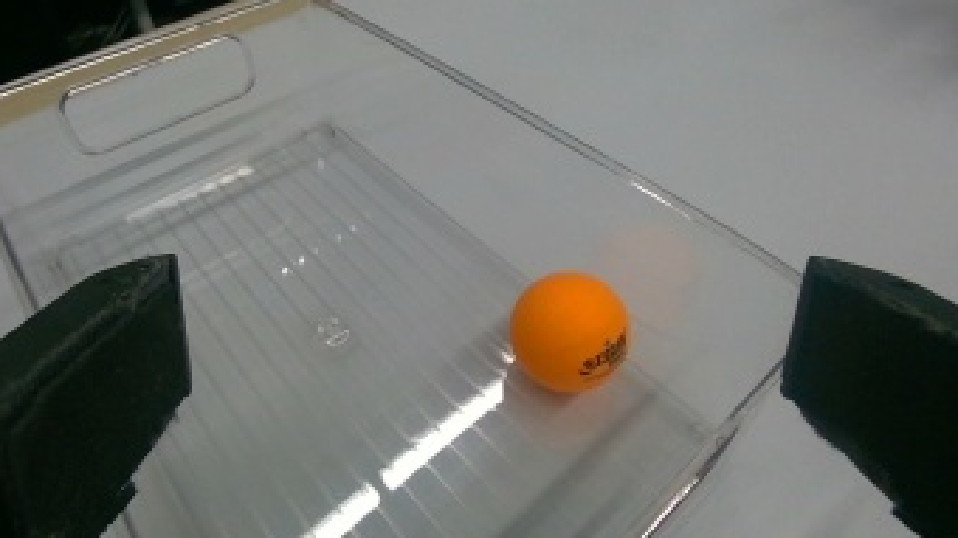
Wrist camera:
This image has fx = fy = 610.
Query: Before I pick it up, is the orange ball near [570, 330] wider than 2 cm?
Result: yes
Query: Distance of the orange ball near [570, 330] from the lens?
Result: About 7.7 in from the camera.
